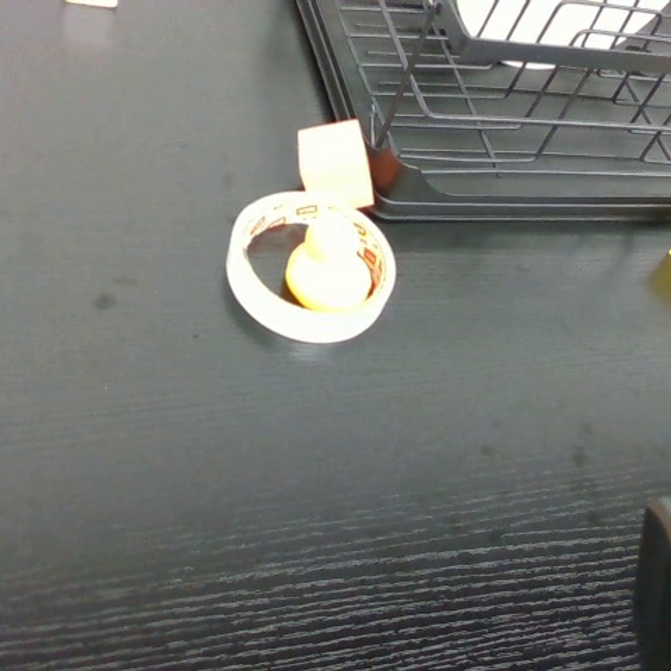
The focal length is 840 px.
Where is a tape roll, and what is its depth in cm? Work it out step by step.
Pixel: (295, 322)
Opposite edges: (230, 242), (389, 295)
Size in pixels = √((389 − 230)² + (295 − 242)²) = 168 px
True size ≈ 9.2 cm
Distance = focal length × true size ÷ size in pixels = 840 × 9.2 ÷ 168 = 46.0 cm
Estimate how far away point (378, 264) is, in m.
0.488
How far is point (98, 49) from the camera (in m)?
0.543
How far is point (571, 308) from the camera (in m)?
0.534
